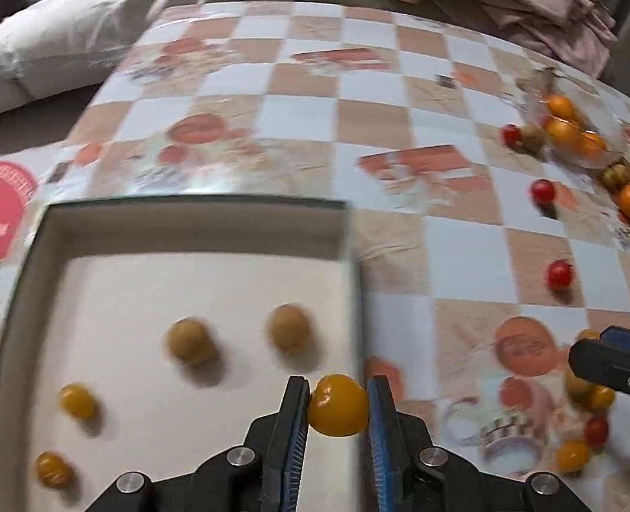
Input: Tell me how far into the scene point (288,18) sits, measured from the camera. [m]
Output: about 0.401 metres
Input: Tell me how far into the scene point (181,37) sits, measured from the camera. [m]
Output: about 0.378 metres
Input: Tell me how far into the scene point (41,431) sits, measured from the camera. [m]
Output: about 0.157 metres
